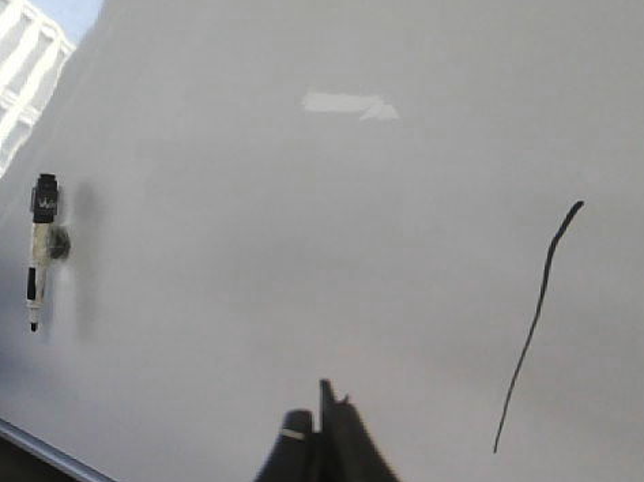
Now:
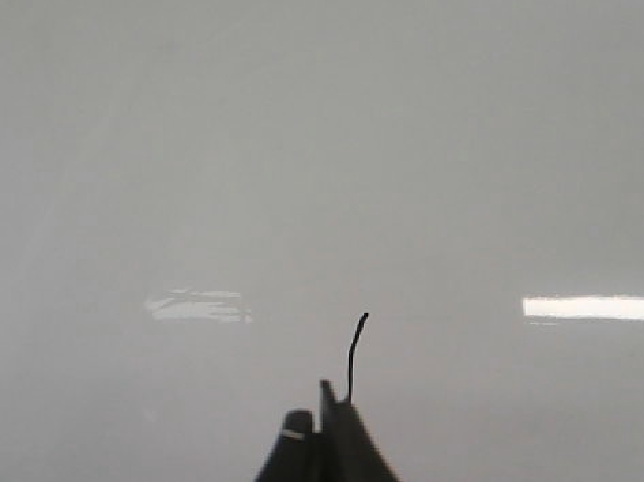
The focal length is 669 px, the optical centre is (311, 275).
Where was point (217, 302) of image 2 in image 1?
[399, 164]
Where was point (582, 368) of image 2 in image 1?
out of view
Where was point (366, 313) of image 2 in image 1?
[583, 202]
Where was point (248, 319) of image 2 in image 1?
[434, 188]
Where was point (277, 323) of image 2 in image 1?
[467, 197]
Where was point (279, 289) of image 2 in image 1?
[476, 157]
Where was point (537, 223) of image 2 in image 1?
out of view
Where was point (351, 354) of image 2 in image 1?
[555, 248]
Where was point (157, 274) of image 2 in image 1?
[334, 121]
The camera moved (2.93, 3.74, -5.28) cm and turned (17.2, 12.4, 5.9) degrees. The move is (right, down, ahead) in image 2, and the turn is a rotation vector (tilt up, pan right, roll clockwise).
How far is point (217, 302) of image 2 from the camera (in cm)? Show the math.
Match in image 1: (399, 164)
Lens distortion: small
Corrected for the turn = (399, 164) rotated by (-17.2, -12.4, -5.9) degrees = (251, 366)
Shift in y = 366 - 302 = 64 px
Pixels from centre = 366 - 275 = 91 px
Depth = (focal length * move down - pixels from centre * move ahead) / shift = (669 * 3.74 - 91 * (-5.28)) / 64 = (2502.06 - (-480.48)) / 64 = 2982.54 / 64 = 46.6 cm
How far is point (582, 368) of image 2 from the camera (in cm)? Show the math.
Match in image 1: out of view, so can't triangulate
Depth: about 37.6 cm
